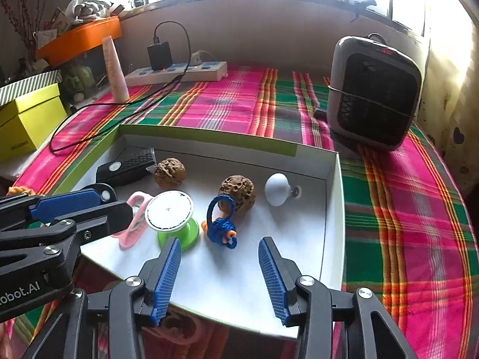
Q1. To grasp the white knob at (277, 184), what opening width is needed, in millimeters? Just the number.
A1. 21

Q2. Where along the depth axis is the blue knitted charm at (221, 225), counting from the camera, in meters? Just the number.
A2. 0.138

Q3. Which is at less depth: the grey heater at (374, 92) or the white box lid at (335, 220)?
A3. white box lid

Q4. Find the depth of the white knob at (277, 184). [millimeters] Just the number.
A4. 150

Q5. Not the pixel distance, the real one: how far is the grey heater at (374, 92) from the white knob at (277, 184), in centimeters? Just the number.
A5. 16.4

